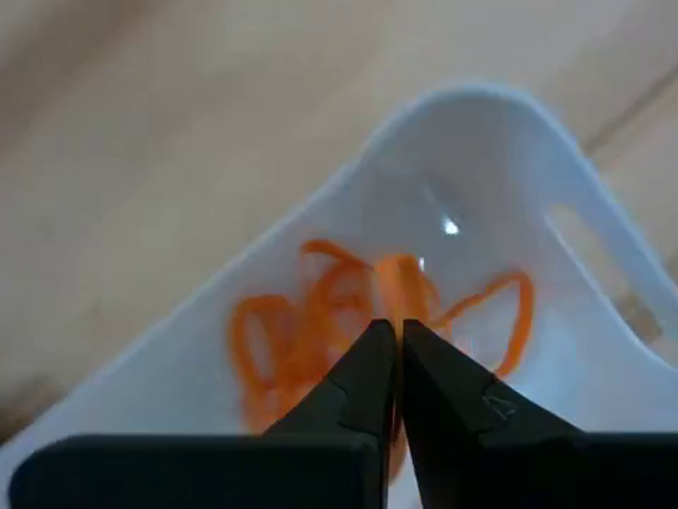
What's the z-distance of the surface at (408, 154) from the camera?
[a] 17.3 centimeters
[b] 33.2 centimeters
[a]

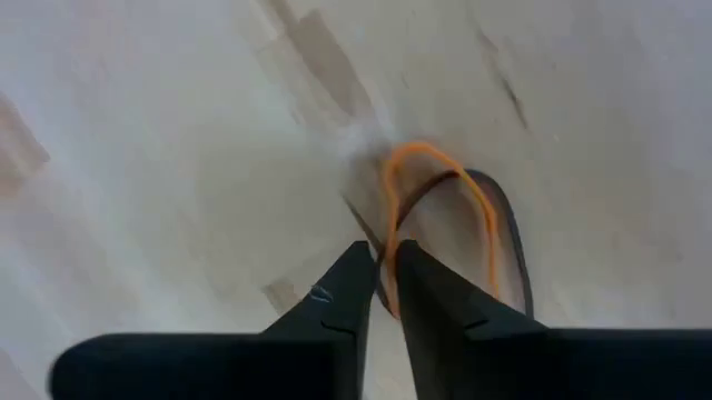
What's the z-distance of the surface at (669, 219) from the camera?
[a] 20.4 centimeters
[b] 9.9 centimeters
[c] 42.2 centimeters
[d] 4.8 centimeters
[b]

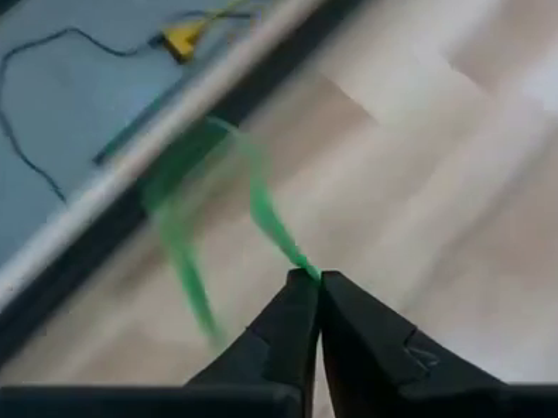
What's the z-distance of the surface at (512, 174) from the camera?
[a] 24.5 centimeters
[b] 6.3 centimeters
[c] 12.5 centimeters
[a]

